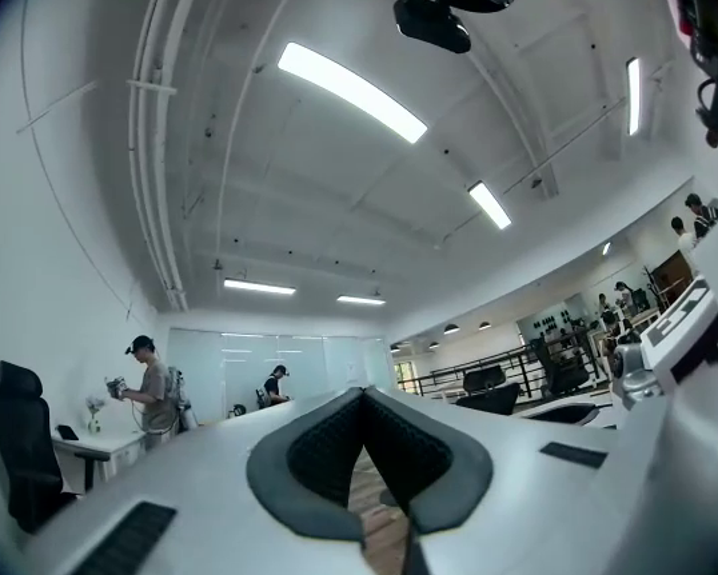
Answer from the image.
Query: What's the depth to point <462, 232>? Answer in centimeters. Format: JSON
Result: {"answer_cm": 396}
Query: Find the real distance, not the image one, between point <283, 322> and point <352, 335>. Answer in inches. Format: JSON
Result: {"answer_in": 72}
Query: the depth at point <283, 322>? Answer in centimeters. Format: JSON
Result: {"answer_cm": 424}
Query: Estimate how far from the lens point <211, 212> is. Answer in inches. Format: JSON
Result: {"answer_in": 102}
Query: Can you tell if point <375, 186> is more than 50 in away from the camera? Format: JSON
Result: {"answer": true}
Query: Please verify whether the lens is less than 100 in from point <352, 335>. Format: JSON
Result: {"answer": false}
